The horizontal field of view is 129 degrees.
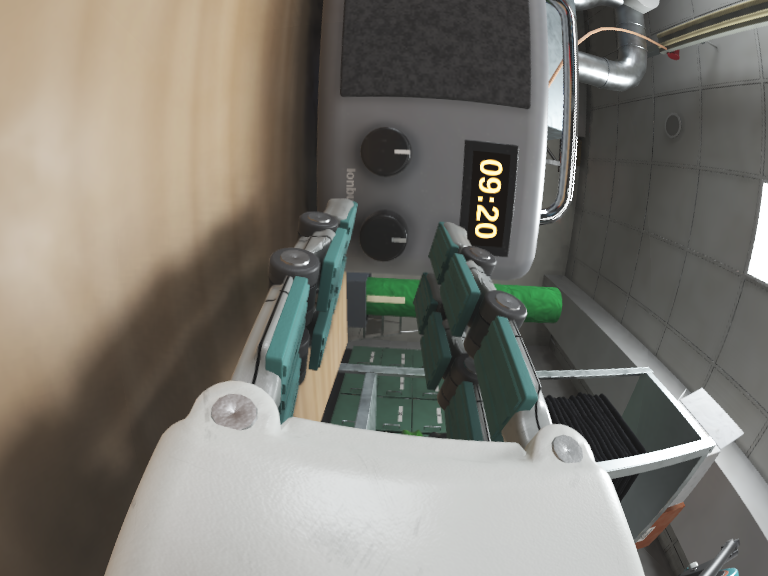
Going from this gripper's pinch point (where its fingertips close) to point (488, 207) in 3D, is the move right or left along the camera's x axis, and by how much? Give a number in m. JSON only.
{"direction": "right", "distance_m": 0.058}

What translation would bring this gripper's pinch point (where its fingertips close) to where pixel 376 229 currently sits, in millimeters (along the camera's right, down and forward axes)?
(-5, -26, 31)

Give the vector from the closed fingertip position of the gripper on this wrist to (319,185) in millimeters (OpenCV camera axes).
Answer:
(-40, -56, 47)

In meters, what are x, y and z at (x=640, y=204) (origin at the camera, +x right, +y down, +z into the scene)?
(2.245, -0.731, 2.325)

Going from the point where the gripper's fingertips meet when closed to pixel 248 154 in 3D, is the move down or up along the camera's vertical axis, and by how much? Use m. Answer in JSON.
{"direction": "up", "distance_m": 0.052}

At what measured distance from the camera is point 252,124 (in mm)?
129

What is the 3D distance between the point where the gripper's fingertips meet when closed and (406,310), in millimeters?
1142

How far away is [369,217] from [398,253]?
0.083ft

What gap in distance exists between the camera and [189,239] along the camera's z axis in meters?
0.096

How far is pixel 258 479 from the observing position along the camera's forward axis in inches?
1.52

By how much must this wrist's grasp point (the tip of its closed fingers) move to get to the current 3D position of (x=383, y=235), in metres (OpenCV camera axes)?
(-0.002, -0.023, 0.032)

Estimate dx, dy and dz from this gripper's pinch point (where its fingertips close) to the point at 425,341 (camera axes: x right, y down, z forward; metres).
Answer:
(0.016, 0.028, -0.005)

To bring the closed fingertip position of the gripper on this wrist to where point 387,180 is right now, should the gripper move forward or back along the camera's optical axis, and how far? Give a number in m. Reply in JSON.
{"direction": "forward", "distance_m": 0.037}

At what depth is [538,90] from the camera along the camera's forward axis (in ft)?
0.526

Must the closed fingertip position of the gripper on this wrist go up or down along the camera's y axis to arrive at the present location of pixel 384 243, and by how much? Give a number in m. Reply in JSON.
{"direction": "up", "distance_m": 0.019}

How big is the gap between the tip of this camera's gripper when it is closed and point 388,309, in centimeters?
114.2

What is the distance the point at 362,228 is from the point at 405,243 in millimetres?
25

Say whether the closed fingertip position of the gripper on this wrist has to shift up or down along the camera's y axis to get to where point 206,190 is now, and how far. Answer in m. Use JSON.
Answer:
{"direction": "up", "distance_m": 0.028}

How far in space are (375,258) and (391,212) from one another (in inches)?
1.07

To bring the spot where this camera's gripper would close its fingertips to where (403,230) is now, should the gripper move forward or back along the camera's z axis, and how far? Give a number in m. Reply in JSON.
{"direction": "forward", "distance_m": 0.030}
